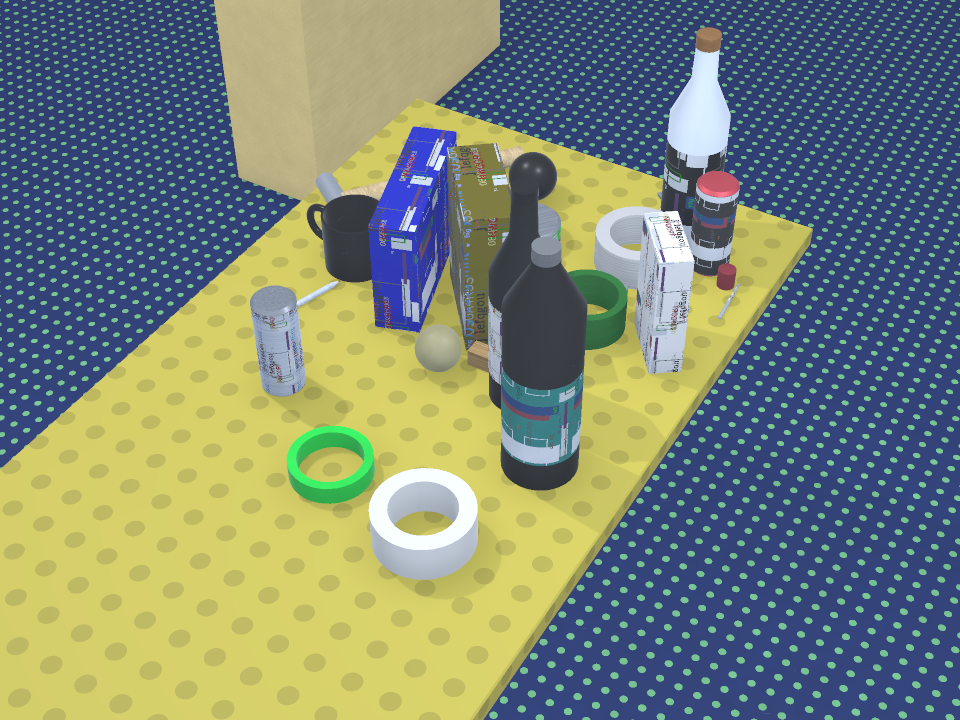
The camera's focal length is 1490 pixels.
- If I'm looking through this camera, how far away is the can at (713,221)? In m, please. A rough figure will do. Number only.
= 1.9
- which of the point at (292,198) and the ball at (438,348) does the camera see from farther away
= point at (292,198)
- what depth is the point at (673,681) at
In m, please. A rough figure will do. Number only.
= 2.2
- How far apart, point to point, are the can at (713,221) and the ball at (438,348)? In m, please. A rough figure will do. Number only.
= 0.4
